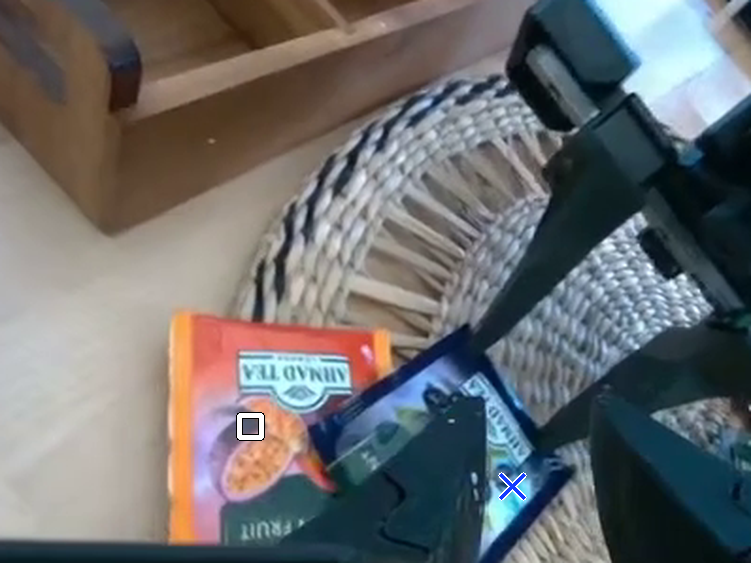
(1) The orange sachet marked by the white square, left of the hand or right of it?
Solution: Left.
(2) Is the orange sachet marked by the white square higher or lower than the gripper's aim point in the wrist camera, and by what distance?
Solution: Down: 2.7 cm.
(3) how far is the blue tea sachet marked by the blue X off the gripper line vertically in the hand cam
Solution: Down: 6.4 cm.
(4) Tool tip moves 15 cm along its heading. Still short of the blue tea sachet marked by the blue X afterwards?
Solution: No.
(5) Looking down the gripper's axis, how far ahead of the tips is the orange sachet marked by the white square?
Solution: About 4.6 cm.
